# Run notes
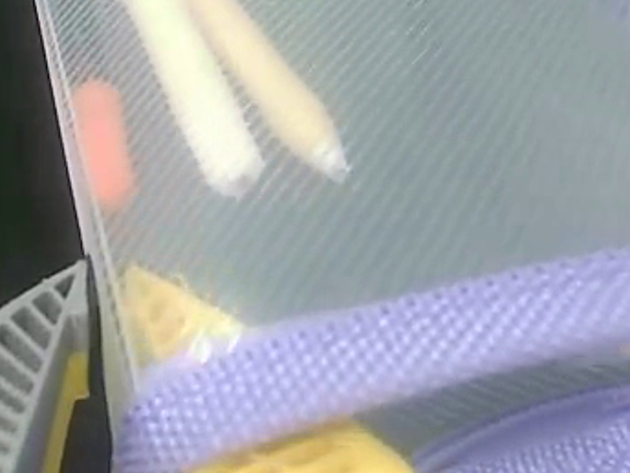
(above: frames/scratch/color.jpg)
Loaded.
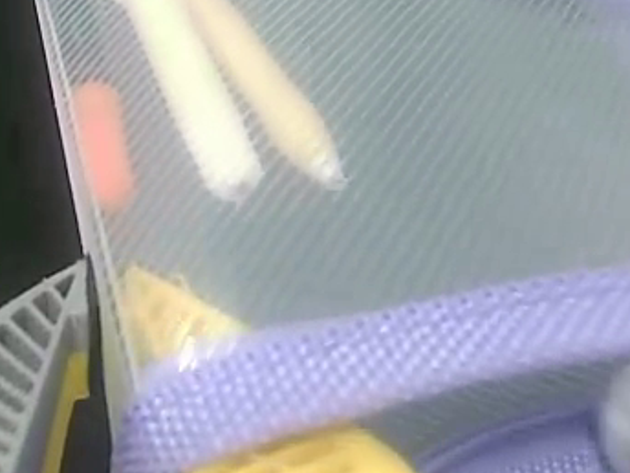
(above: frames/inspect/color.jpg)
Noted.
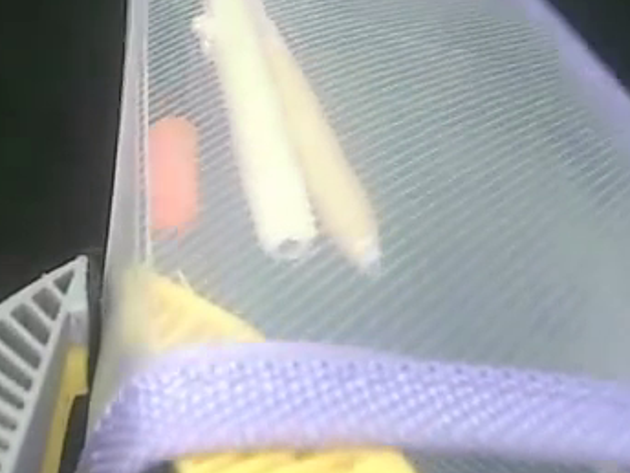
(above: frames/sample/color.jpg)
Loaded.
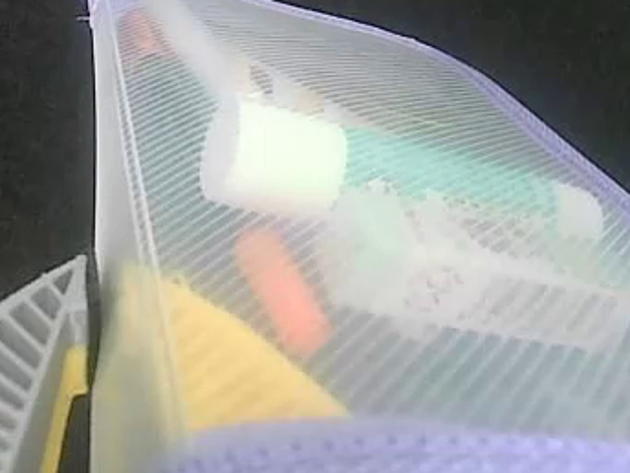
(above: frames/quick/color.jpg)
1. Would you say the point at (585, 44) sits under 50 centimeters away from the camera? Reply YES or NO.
YES
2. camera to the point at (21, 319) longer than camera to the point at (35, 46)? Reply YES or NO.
NO
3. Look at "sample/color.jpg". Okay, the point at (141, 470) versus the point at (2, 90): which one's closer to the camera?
Closer: the point at (141, 470)
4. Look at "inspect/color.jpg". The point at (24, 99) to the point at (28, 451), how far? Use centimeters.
Roughly 16.9 centimeters.
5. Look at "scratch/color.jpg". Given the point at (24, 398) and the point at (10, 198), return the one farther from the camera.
The point at (10, 198), I'd say.
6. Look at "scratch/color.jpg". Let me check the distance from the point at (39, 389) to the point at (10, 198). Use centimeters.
Close to 15.9 centimeters.
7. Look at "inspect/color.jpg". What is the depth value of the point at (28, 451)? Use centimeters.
It's roughly 8.7 centimeters from the lens.
